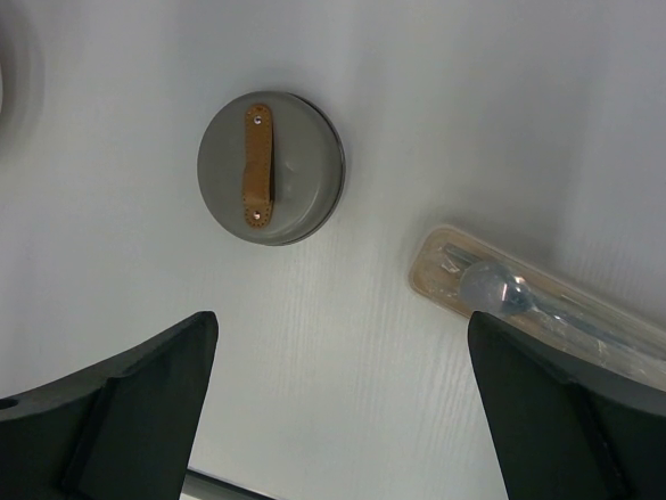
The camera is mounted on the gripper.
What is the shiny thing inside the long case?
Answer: It looks like a spoon.
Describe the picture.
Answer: Two dark gripper fingers are above a white surface holding a round grey lid with a leather-like strap and a clear-topped case with a spoon inside.
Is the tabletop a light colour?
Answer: Yes, the tabletop is a light colour.
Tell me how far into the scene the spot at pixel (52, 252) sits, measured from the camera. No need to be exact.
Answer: 0.41 m
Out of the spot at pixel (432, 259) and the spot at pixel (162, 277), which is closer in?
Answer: The spot at pixel (432, 259)
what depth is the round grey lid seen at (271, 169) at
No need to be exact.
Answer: 0.30 m
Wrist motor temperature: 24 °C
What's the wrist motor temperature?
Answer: 24 °C
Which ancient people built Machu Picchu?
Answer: The Inca
